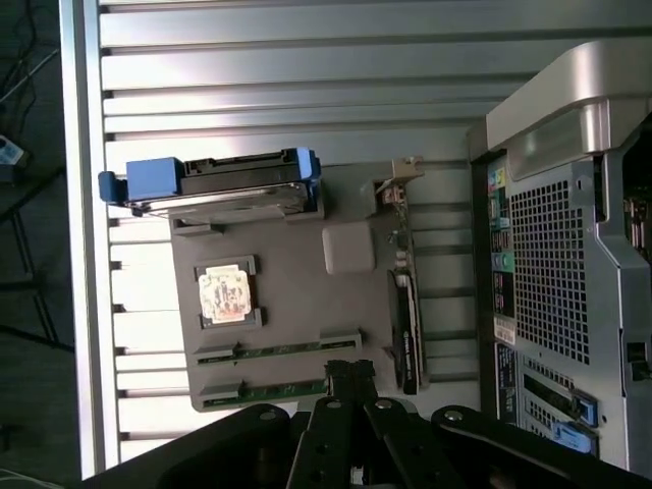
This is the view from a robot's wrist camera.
- the case wall near <560, 266> camera depth: 253 mm
- distance from camera to the blue caddy near <224, 183>: 216 mm
- camera-to-square silver processor near <224, 295> distance: 348 mm
- closest to lens, the spot at <555, 304> or the spot at <106, 37>: The spot at <555, 304>
- the upright dark expansion card near <405, 307> depth: 291 mm
